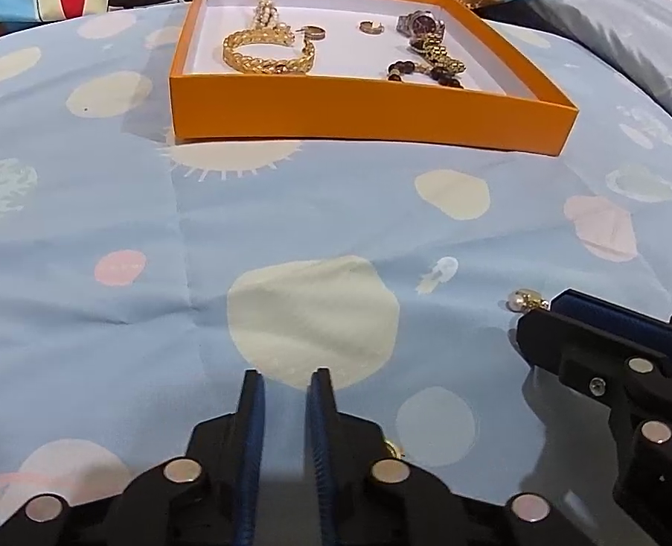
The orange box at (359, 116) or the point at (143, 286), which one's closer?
That would be the point at (143, 286).
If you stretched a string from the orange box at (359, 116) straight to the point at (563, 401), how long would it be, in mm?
Close to 145 mm.
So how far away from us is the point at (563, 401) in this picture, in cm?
About 13.6 cm.
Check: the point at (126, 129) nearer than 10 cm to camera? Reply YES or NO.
NO.
